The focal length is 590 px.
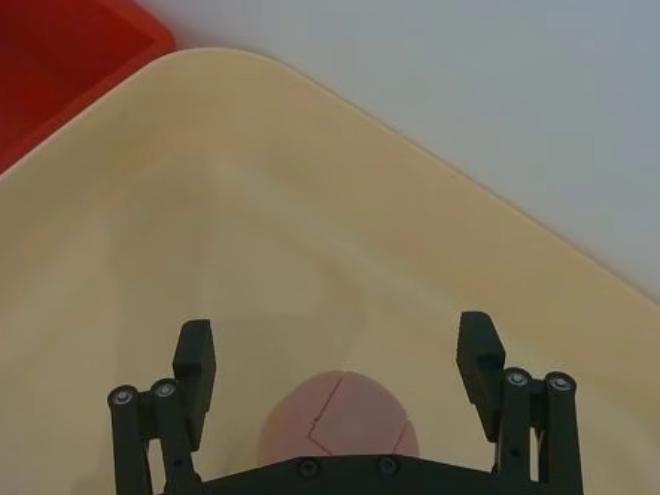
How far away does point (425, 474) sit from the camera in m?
0.112

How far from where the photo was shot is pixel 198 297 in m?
0.268

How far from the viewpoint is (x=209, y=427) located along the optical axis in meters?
0.249

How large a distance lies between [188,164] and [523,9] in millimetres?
171

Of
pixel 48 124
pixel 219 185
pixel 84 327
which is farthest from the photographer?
pixel 219 185

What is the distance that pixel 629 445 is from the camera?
0.956 feet

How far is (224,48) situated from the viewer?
0.251 m

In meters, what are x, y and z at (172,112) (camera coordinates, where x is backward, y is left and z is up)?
(-0.265, 0.073, 0.063)

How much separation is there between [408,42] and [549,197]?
88 mm

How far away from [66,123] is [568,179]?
0.652ft

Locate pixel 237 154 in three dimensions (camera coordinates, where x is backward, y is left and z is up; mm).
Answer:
(-298, 48, 48)

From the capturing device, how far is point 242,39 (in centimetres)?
26.9

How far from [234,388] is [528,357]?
14.7cm

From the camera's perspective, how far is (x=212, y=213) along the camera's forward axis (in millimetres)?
287

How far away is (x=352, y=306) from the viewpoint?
29.3cm

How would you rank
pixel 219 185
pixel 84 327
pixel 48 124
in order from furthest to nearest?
pixel 219 185, pixel 84 327, pixel 48 124

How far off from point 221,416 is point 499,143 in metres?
0.164

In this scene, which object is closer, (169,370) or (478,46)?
(478,46)

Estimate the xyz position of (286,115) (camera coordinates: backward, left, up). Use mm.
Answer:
(-271, 20, 62)

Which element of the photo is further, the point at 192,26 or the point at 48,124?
the point at 192,26

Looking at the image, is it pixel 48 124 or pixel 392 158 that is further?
pixel 392 158

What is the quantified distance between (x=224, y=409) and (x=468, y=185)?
143 millimetres

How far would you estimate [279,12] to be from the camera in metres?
0.251
